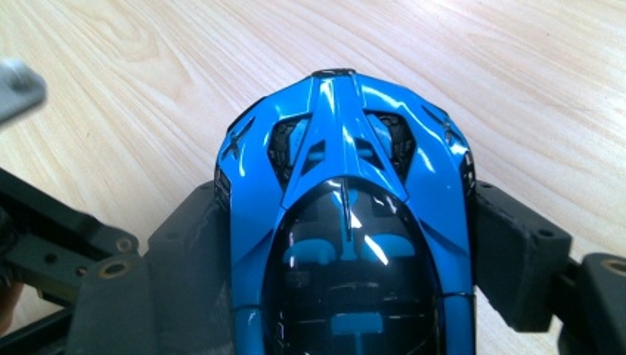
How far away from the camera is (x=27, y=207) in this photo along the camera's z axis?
10.7 cm

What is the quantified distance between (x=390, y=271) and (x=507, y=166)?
0.496ft

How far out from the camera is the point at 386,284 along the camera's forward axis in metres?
0.07

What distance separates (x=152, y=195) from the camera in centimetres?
21.2

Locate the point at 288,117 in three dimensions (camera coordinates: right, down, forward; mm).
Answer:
(-6, -15, 81)

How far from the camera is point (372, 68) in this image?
0.23 meters

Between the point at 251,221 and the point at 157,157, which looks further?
the point at 157,157

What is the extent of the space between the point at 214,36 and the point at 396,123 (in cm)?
23.2

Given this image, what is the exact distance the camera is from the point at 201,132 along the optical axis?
22.7 centimetres

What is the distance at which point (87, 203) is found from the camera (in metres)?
0.22

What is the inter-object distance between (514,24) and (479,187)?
0.654 ft

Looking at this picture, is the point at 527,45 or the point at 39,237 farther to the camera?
the point at 527,45

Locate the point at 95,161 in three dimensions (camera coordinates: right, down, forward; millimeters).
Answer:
(-157, -11, 230)

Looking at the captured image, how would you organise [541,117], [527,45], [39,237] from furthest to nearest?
[527,45], [541,117], [39,237]

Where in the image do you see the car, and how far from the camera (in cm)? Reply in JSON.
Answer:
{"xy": [347, 222], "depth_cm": 7.5}

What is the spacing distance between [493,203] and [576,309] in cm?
2.8

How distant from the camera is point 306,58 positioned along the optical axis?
0.24 m

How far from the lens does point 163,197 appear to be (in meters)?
0.21
